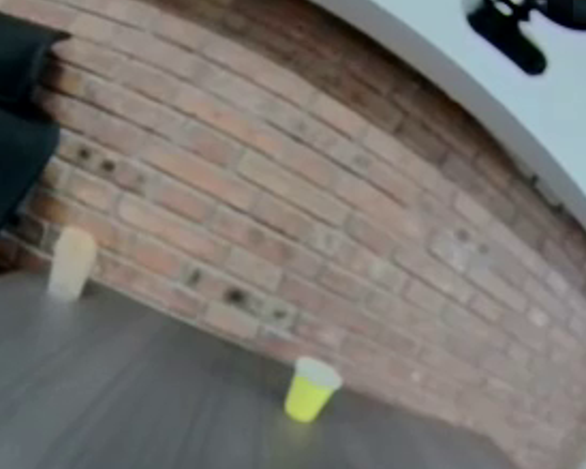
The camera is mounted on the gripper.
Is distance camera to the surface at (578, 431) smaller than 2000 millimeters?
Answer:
yes
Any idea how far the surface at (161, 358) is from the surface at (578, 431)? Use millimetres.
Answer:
around 1313 millimeters
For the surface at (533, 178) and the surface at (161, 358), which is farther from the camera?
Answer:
the surface at (533, 178)
